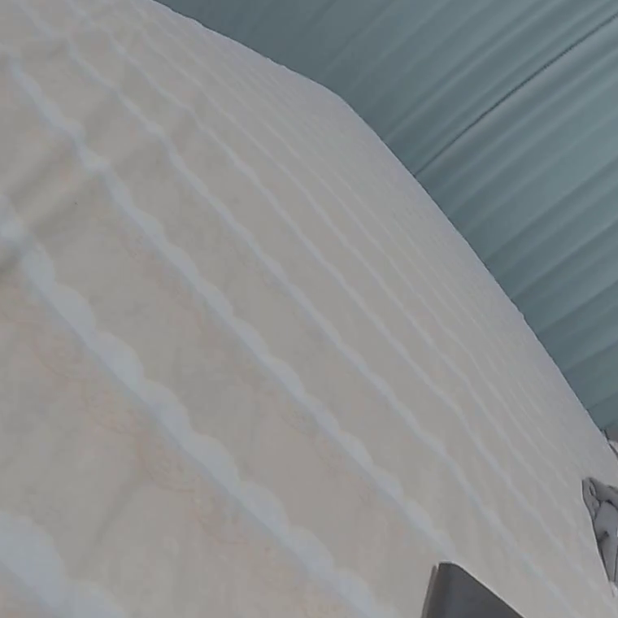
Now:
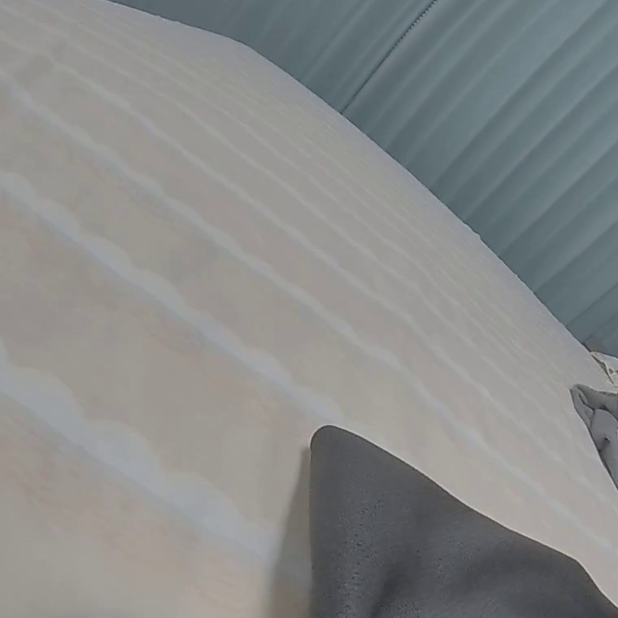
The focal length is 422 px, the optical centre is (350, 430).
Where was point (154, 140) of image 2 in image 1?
[276, 221]
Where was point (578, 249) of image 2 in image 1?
[613, 341]
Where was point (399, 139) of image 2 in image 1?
[461, 212]
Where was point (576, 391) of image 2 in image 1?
[588, 483]
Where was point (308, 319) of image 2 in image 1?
[384, 409]
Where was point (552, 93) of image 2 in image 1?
[612, 190]
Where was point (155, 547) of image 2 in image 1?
[284, 579]
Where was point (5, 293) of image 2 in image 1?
[184, 366]
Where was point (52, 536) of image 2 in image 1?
[223, 563]
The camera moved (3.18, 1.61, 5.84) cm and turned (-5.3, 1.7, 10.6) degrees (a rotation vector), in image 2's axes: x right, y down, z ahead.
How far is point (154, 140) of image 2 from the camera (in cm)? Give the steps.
In image 1: (276, 221)
Lens distortion: too large to triangulate
Depth ≈ 23.2 cm
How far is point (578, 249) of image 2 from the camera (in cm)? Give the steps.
In image 1: (613, 341)
Lens distortion: too large to triangulate
Depth ≈ 139.6 cm
